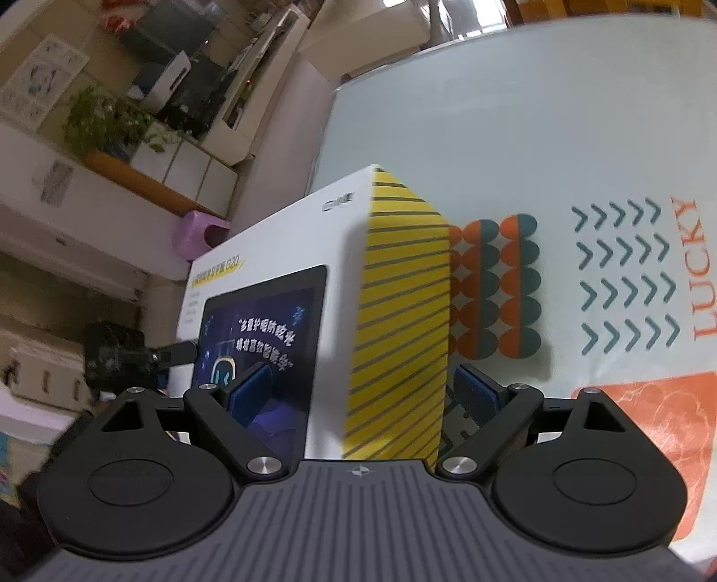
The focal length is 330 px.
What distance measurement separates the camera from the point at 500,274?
19.9 cm

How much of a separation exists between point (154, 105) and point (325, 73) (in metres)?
1.09

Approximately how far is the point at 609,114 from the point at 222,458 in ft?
0.99

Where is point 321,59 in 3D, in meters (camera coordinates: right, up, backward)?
(-0.244, 1.333, -1.602)

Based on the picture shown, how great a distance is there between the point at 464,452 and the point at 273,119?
8.232ft

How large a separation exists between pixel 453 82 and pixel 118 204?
2.07m

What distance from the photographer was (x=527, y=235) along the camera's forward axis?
0.20 meters

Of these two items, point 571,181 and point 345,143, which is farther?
point 345,143

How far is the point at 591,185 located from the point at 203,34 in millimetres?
3036

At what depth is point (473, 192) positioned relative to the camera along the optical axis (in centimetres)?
22.8

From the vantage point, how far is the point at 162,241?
1852 millimetres

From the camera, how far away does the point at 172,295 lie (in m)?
2.14

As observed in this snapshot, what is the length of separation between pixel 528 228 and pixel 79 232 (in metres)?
2.17

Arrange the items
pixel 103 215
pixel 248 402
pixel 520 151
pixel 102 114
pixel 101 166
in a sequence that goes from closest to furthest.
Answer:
pixel 248 402 < pixel 520 151 < pixel 102 114 < pixel 101 166 < pixel 103 215

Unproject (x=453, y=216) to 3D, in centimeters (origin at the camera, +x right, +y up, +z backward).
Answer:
(6.6, 5.2, -23.1)

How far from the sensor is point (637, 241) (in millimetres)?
151

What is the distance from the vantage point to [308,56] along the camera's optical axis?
1580 millimetres

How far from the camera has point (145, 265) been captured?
1.81 metres

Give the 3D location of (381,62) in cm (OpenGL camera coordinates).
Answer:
(10.6, 131.8, -161.7)

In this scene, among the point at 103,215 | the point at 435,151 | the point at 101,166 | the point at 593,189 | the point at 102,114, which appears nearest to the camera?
the point at 593,189

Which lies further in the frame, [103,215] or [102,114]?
[103,215]

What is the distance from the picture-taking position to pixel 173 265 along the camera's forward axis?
1929 mm

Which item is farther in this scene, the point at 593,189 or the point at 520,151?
the point at 520,151
